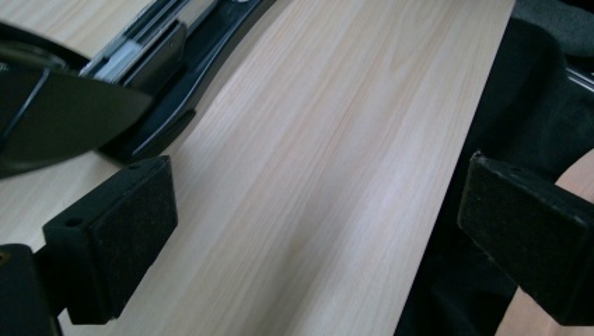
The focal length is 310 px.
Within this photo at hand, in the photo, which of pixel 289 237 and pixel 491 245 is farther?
pixel 289 237

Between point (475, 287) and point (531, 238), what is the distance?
14.0cm

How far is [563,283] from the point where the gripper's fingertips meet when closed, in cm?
7.0

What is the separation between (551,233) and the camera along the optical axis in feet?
0.22

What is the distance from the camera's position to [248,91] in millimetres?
196

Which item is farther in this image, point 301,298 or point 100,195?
point 301,298

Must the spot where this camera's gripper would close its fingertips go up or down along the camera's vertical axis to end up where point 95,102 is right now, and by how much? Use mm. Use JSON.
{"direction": "up", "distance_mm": 28}

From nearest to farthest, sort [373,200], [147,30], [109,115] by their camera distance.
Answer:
1. [109,115]
2. [147,30]
3. [373,200]

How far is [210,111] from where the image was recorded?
0.619ft

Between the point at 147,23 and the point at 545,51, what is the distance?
13.19 inches

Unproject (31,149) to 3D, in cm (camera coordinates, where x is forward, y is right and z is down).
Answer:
(10.1, -8.9, -0.6)

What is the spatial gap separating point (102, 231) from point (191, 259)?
0.11m

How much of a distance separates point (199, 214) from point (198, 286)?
0.04 metres

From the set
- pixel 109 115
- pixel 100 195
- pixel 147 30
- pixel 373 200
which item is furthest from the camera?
pixel 373 200

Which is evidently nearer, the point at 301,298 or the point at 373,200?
the point at 301,298

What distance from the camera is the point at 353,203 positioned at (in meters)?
0.18

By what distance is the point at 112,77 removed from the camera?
143 mm

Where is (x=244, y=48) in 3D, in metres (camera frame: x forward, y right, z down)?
(0.206, -0.036, -0.081)

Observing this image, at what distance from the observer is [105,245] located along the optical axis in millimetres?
63

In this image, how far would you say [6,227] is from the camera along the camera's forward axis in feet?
0.51

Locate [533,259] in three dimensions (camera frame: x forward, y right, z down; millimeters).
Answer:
(72, 56, 22)

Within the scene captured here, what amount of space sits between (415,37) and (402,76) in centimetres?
3.8

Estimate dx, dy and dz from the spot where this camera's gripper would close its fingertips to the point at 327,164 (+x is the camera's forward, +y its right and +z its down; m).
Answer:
(0.076, 0.009, -0.004)

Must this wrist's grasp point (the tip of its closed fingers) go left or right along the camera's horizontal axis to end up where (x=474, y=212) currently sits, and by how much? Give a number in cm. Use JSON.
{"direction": "right", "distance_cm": 4.3}

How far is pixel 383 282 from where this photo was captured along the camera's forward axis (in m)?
0.17

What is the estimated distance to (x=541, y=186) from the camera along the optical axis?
7.4cm

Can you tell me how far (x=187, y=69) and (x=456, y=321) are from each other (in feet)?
0.72
